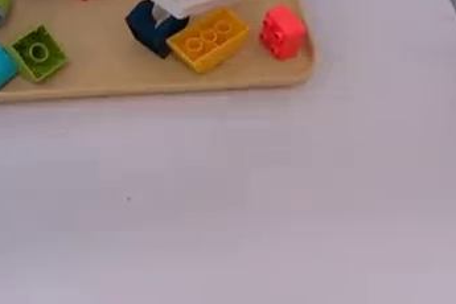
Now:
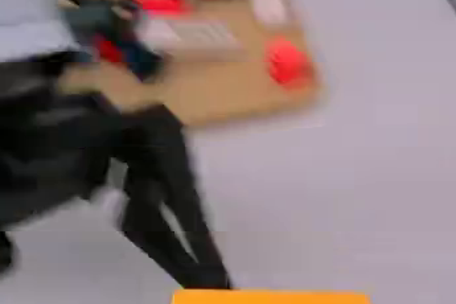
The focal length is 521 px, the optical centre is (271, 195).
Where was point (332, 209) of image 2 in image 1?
[324, 207]
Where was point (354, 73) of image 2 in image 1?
[349, 51]
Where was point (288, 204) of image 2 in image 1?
[279, 196]
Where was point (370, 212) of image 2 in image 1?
[363, 214]
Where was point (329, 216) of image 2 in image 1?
[322, 214]
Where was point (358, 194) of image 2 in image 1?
[351, 193]
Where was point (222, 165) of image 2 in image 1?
[207, 142]
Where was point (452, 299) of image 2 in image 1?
out of view
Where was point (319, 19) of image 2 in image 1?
out of view
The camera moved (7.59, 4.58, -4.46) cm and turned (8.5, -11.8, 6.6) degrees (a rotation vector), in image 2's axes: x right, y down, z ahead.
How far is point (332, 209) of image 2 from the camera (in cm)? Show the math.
Same point in image 1: (324, 207)
Lens distortion: small
With the camera's turn undone = (324, 207) rotated by (-8.5, 11.8, -6.6) degrees = (444, 275)
Disparity in x = 444 − 332 = 112 px
Pixels from centre = 444 − 271 = 173 px
Depth = (focal length × move right − pixels from centre × move ahead) ÷ disparity = (521 × 7.59 − 173 × (-4.46)) ÷ 112 = (3954.39 − (-771.58)) ÷ 112 = 4725.97 ÷ 112 = 42.2 cm
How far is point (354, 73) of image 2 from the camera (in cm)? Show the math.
Same point in image 1: (349, 51)
Lens distortion: small
With the camera's turn undone = (349, 51) rotated by (-8.5, 11.8, -6.6) degrees = (446, 112)
Disparity in x = 446 − 354 = 92 px
Pixels from centre = 446 − 271 = 175 px
Depth = (focal length × move right − pixels from centre × move ahead) ÷ disparity = (521 × 7.59 − 175 × (-4.46)) ÷ 92 = (3954.39 − (-780.5)) ÷ 92 = 4734.89 ÷ 92 = 51.5 cm
